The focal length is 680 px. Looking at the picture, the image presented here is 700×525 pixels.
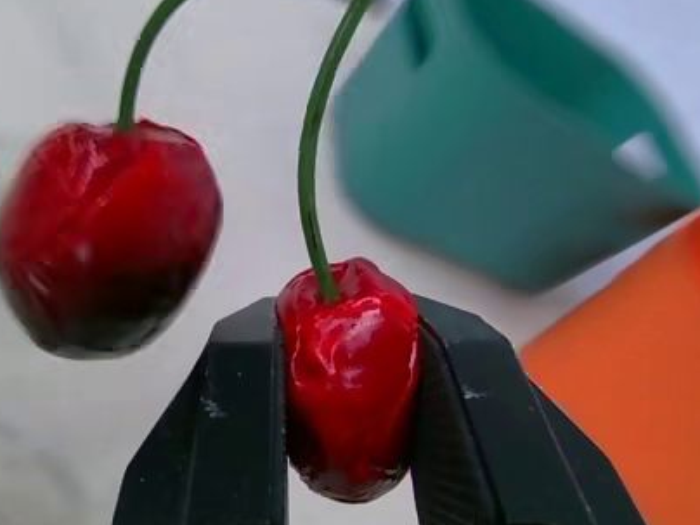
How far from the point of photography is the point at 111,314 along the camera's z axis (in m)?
0.074

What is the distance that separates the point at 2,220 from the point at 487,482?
5.9 cm

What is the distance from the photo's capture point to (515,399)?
2.78 inches

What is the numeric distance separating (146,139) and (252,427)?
0.037 m

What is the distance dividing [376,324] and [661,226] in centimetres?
46.5

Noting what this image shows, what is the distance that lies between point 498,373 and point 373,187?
15.19 inches

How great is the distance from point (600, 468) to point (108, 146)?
0.202 ft

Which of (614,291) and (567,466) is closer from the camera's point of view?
(567,466)

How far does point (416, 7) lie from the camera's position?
466mm

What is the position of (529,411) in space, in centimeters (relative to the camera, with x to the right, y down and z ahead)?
(1.8, 1.5, 6.9)

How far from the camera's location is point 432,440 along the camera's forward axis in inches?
3.05

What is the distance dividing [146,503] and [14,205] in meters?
0.037

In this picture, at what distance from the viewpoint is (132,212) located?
72 mm

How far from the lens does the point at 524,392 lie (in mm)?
72

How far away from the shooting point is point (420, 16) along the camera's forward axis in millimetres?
463

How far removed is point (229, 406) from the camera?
0.068 metres

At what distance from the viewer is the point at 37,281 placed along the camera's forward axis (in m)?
0.071

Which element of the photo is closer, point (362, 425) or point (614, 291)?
point (362, 425)

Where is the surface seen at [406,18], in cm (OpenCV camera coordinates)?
(3.7, -16.5, 46.3)

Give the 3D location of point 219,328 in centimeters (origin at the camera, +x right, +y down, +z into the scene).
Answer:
(-1.6, 0.8, 8.2)
